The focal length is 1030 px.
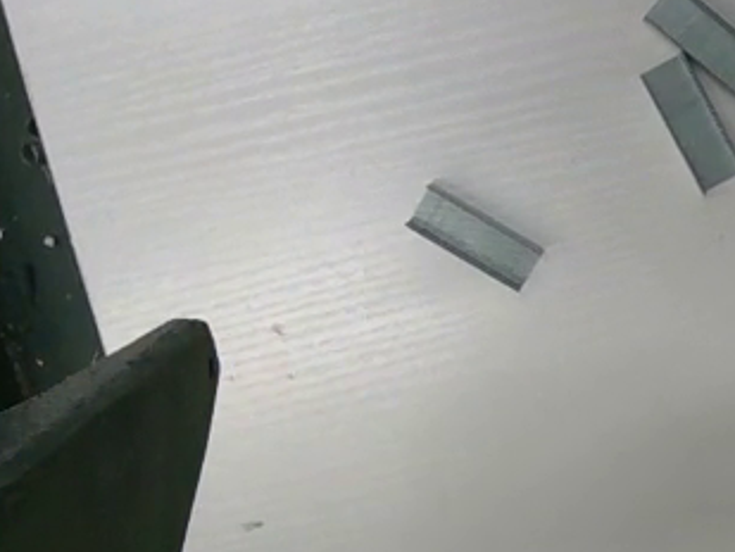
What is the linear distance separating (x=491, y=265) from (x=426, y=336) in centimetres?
2.8

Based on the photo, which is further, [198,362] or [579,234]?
[579,234]

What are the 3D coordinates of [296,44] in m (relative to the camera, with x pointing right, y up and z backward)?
(-0.019, 0.064, -0.284)

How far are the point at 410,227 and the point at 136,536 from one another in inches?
6.81

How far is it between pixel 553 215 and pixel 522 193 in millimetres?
10

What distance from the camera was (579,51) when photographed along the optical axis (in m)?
0.269

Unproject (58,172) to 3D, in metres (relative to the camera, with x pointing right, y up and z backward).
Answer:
(-0.086, 0.030, -0.304)

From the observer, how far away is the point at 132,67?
0.968 feet

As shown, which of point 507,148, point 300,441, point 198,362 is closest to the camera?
point 198,362

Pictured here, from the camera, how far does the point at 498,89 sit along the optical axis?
275 millimetres

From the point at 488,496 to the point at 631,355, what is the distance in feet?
0.191

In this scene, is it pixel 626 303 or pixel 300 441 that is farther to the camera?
pixel 300 441

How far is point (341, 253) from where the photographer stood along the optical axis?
292 millimetres

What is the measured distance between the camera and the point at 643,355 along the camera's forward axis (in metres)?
0.281

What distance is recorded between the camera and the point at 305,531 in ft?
1.018

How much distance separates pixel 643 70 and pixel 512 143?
0.040 metres

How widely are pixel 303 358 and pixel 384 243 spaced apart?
0.041 m

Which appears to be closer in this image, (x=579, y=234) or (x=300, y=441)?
(x=579, y=234)

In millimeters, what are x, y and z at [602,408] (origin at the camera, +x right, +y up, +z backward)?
(67, -37, -286)

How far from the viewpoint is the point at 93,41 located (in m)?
0.296

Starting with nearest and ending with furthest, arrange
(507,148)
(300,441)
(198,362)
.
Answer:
(198,362) → (507,148) → (300,441)

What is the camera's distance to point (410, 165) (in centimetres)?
28.4

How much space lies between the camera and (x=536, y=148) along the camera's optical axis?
27.6cm
